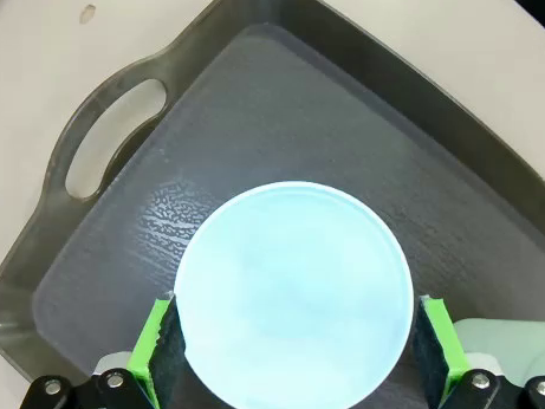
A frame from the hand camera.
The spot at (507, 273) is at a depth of 25.9 centimetres.
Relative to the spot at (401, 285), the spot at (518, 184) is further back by 5.8 centimetres.
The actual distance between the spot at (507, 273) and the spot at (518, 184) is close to 6.1 centimetres.
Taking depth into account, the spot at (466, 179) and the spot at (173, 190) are 18.9 centimetres apart.
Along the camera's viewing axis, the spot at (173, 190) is 24.7 centimetres out.
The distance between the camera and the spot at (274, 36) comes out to 26.9 centimetres.
